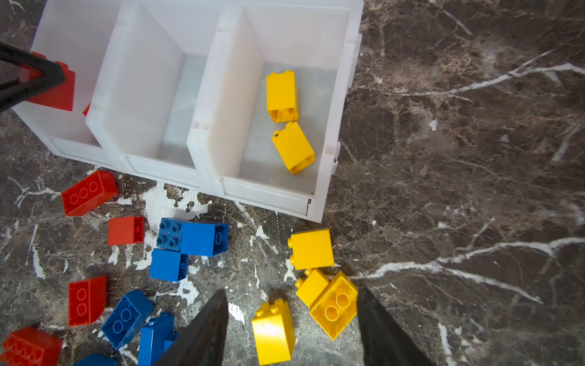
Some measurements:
- After the square blue lego at 131,313 and the yellow lego at 281,85 trade places, the yellow lego at 281,85 ends up on which side of where it started in the image, left or right? Format: JSON
- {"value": "left"}
- If the camera photo were rotated 360 degrees, which side of the square blue lego at 131,313 would the yellow brick at 291,142 appear on: left or right? Format: JSON
- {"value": "right"}
